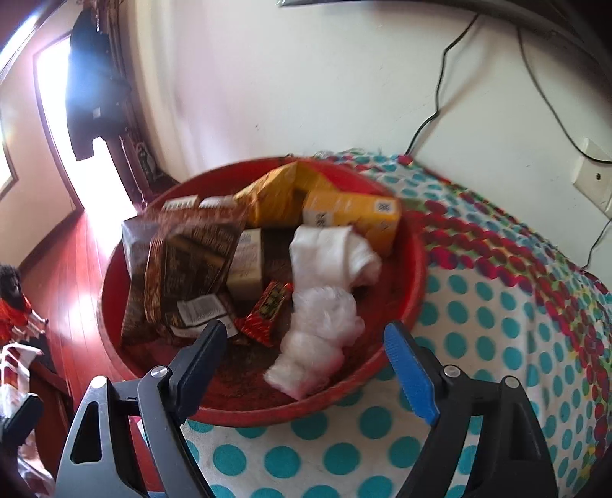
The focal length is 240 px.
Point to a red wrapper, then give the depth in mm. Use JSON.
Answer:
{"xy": [267, 310], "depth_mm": 170}

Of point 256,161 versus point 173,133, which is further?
point 173,133

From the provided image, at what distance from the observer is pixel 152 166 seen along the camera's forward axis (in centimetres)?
168.1

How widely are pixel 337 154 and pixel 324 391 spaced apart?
1.287ft

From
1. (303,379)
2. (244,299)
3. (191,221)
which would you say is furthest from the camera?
(244,299)

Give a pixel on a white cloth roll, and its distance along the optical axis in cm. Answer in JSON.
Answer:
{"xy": [328, 252], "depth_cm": 17.7}

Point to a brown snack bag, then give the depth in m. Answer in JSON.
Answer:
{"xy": [183, 261], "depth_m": 0.145}

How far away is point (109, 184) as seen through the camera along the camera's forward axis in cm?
162.4

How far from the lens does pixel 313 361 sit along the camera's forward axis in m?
0.13

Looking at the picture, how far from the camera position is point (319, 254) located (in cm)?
18.0

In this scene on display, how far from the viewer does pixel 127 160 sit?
89.8 cm

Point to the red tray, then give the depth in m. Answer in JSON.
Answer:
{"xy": [390, 298], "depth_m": 0.192}

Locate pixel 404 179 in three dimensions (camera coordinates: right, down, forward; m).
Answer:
(0.158, -0.129, 0.337)

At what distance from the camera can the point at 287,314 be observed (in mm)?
187

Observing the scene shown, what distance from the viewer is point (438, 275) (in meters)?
0.21

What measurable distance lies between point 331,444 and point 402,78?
0.47 metres

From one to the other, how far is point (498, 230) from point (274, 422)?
360mm

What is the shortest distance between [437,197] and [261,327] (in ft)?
1.01

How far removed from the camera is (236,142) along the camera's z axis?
28.28 inches

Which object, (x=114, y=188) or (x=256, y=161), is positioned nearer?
(x=256, y=161)

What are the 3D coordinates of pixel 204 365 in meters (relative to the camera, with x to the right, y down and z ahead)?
(-0.040, 0.042, 0.080)
